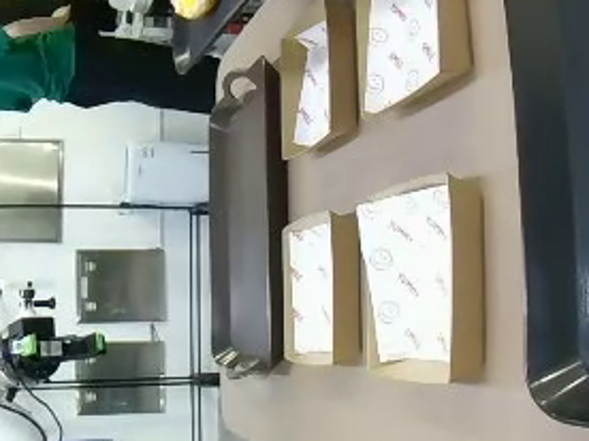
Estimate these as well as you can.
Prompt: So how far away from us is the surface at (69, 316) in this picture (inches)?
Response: Approximately 163.4 in.

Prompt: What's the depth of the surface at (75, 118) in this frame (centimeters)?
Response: Its depth is about 432.4 cm.

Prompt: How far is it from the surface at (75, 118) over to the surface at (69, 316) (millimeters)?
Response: It comes to 1140 mm.

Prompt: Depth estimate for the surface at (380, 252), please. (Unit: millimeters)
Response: That's 610 mm.

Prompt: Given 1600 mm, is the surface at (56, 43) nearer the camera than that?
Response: no

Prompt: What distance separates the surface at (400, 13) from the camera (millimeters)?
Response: 604 mm, roughly.

